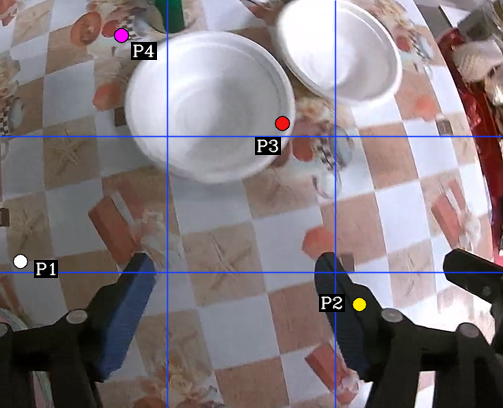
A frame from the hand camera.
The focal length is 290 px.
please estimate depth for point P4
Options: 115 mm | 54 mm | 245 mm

245 mm

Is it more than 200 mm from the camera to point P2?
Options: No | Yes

No

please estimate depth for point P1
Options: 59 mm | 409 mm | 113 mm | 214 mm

214 mm

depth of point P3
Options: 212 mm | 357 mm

212 mm

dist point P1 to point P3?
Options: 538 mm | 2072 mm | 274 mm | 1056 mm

274 mm

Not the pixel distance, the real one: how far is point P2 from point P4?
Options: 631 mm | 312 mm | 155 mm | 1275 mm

312 mm

